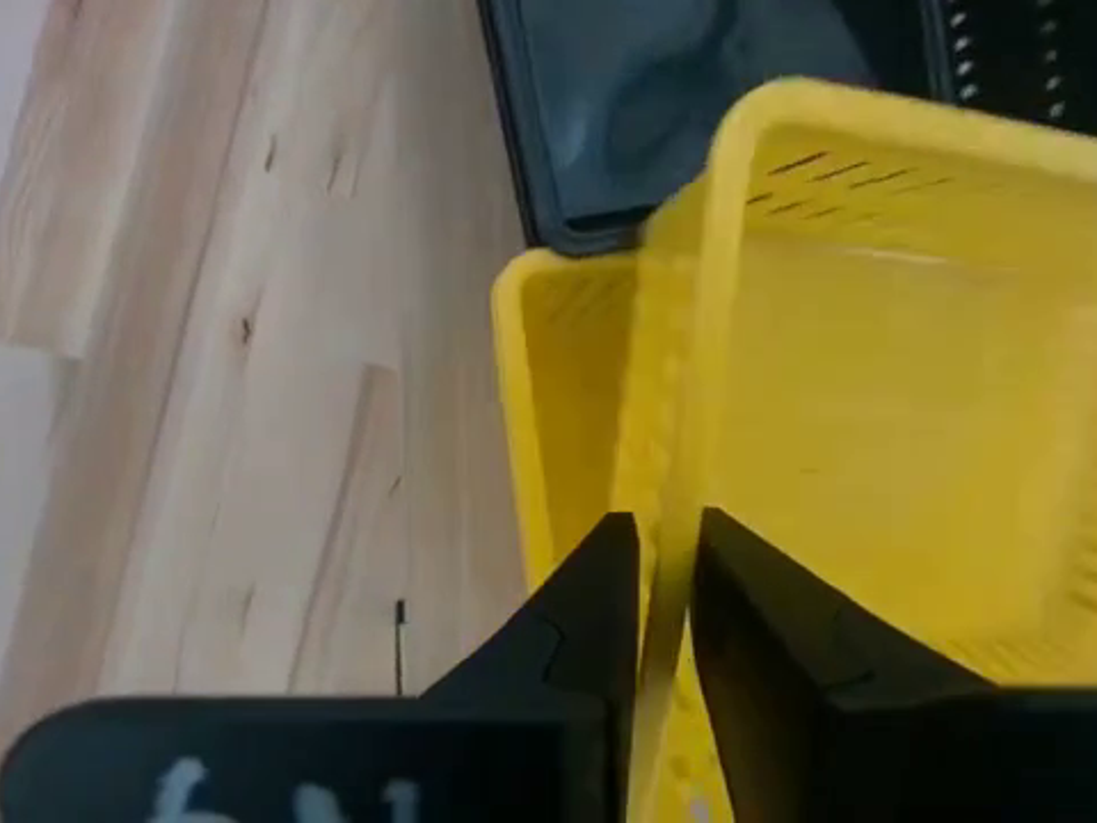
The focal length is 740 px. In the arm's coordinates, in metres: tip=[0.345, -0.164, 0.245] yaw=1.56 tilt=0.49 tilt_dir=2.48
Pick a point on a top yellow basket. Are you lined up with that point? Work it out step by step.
Top yellow basket: at (947, 412)
Spot straight below the gripper: (450, 463)
Offset right in the image ≈ 0.093 m
Offset up in the image ≈ 0.021 m
Image right, in the arm's axes = (cos(yaw), sin(yaw)) = (cos(1.56), sin(1.56)) = (0.011, 1.000)
Image up, in the arm's axes = (-sin(yaw), cos(yaw)) = (-1.000, 0.011)
Move = offset right × image right + offset up × image up = 0.093 × (0.011, 1.000) + 0.021 × (-1.000, 0.011) = (-0.020, 0.093) m
Goal = tip + move = (0.345, -0.164) + (-0.020, 0.093) = (0.325, -0.071) m
Length of the move = √((-0.020)² + 0.093²) = 0.095 m
Lined up (within 0.02 m)? 0.095 ≥ 0.02, so no
